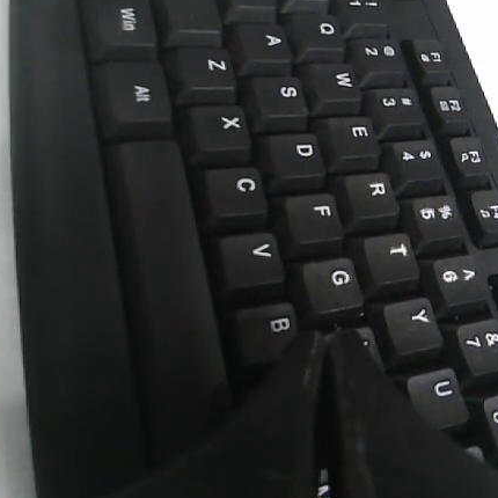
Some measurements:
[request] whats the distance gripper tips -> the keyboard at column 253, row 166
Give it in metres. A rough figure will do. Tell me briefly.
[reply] Measured from the fingertips, the keyboard at column 253, row 166 is 0.06 metres away.
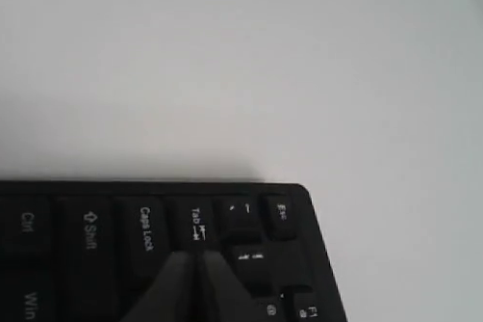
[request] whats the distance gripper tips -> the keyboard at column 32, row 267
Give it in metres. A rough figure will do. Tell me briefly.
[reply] Measured from the fingertips, the keyboard at column 32, row 267 is 0.05 metres away.
